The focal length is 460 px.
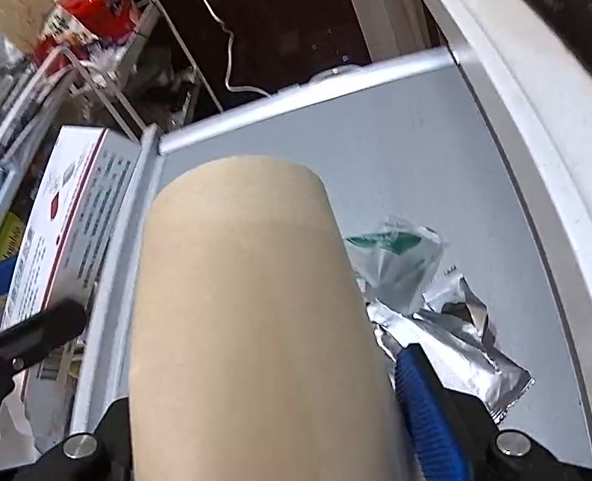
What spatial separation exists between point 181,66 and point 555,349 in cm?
134.3

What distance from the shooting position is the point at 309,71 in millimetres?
1476

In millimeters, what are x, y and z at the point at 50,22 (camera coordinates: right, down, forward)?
(-587, -523, 898)

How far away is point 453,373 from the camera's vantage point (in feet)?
0.820

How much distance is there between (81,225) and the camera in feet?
0.589

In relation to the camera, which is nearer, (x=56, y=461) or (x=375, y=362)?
(x=56, y=461)

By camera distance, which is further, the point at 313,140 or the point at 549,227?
the point at 313,140

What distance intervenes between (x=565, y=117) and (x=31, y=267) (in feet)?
0.891

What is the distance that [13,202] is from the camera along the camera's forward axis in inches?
26.76

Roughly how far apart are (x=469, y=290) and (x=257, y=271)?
0.742 feet

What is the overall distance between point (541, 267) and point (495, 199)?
6.9 cm

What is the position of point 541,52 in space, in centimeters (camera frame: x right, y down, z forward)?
(14.5, -11.1, 22.7)

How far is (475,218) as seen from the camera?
12.64 inches

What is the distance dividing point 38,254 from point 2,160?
0.584 m

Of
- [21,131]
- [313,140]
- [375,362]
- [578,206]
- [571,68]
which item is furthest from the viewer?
[21,131]

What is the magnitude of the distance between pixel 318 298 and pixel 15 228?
0.682m

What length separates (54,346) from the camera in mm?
169

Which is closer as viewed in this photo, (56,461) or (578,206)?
(56,461)

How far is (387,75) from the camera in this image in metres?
0.454

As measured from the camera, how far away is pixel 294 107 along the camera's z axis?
482mm

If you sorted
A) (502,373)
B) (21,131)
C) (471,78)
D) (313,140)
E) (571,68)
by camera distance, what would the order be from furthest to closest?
1. (21,131)
2. (313,140)
3. (471,78)
4. (502,373)
5. (571,68)

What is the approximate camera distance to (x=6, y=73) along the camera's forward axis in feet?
2.315

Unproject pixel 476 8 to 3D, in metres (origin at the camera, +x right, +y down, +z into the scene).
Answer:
(0.126, -0.162, 0.274)
